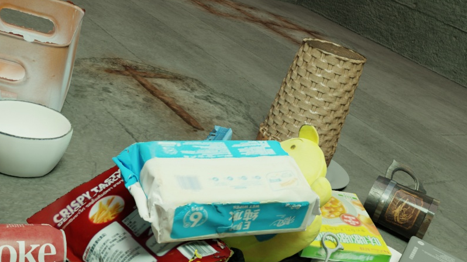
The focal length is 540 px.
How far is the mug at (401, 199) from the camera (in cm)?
89.8
